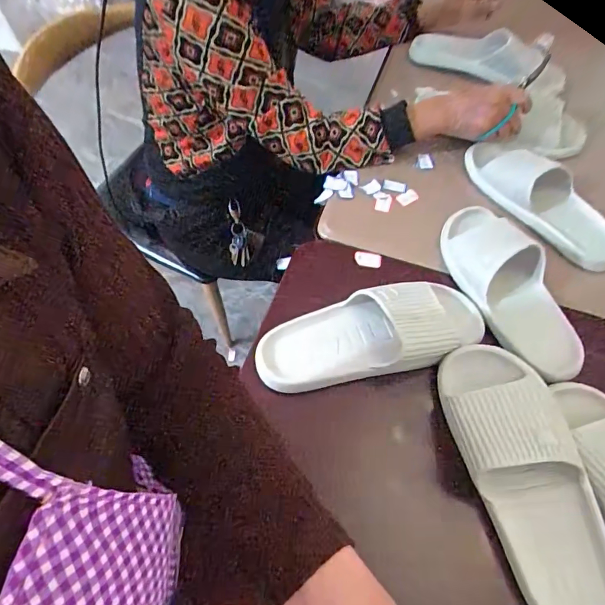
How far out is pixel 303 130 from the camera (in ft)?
2.244

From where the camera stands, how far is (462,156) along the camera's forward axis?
72.6 centimetres

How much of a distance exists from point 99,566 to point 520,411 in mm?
412

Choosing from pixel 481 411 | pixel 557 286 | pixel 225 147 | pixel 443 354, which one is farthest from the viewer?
pixel 225 147

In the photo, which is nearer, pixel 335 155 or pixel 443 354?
pixel 443 354

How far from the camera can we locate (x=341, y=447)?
1.702 feet

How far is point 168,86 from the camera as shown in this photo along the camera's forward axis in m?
0.721

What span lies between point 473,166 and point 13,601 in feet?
2.331

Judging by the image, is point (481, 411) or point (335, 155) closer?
point (481, 411)

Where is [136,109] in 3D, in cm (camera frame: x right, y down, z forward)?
(-73.8, -85.6, 195.0)

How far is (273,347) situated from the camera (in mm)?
523

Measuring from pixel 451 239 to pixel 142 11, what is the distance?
1.849 feet

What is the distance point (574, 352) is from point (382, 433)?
0.833 ft

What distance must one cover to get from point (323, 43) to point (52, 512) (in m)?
1.001

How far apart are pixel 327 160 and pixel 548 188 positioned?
0.330m

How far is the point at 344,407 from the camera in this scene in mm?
522

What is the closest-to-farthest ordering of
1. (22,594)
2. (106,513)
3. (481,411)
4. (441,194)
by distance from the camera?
1. (22,594)
2. (106,513)
3. (481,411)
4. (441,194)

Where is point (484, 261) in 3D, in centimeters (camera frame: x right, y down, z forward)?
(23.4, -5.3, 56.4)

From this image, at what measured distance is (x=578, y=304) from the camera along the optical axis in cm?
60.5

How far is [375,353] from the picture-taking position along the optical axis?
52.2cm

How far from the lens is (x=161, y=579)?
0.735 feet

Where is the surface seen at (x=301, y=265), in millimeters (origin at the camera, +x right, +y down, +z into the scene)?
(-2, -51, 607)

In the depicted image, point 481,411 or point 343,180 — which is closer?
point 481,411
